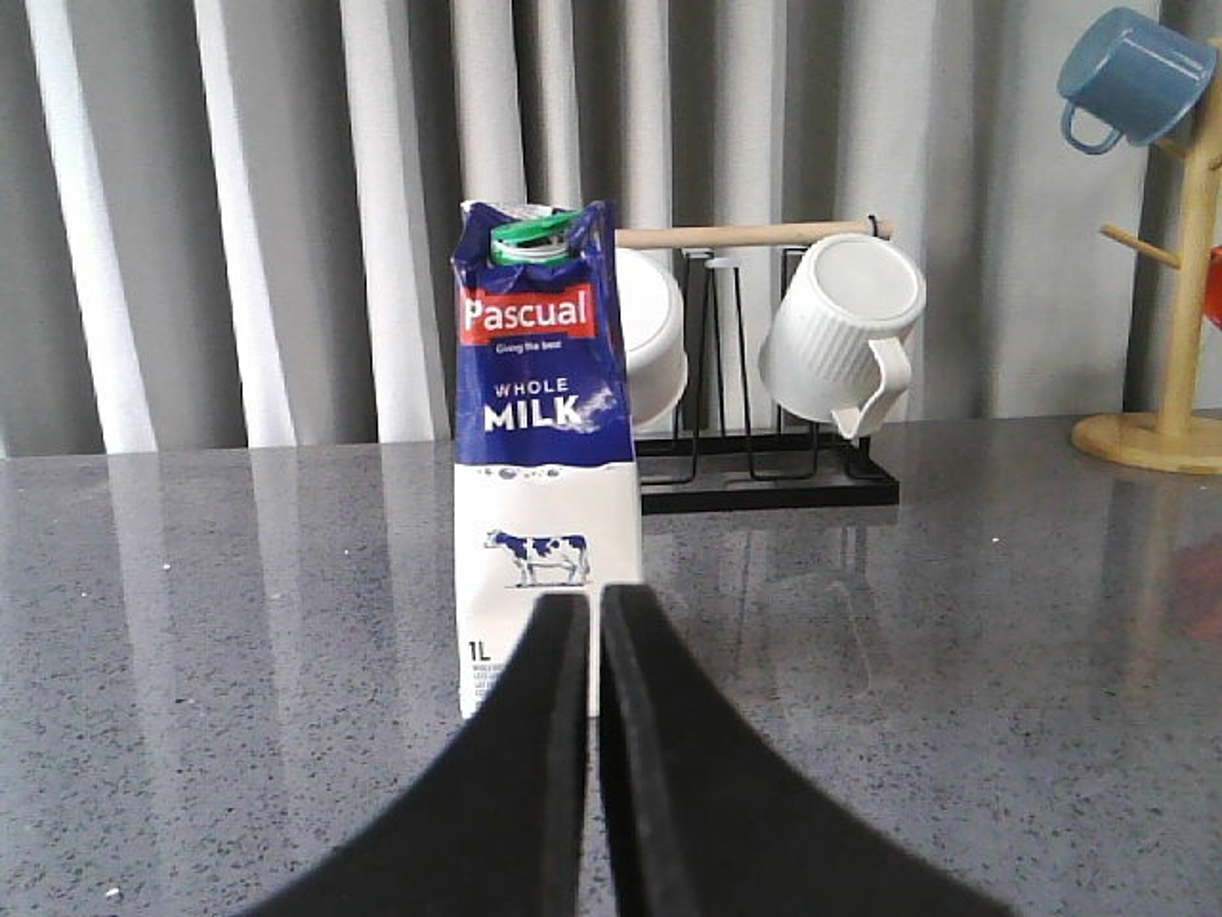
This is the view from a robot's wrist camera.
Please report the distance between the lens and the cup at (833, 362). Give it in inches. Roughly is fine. 22 in
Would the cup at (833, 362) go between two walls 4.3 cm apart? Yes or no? no
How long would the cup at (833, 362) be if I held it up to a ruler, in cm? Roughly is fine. 12 cm
